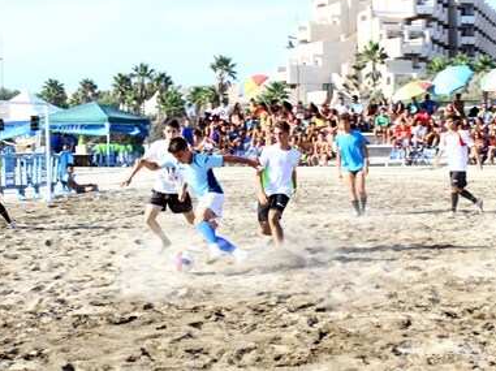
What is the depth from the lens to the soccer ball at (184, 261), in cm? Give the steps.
Edges: (183, 250), (183, 271)
True size across the line of sight ~ 20.1 cm
Apparent size = 271 - 250 = 21 px
Focal length ~ 770 px
Distance from the camera = focal length * true size / apparent size = 770 * 20.1 / 21 = 737.0 cm
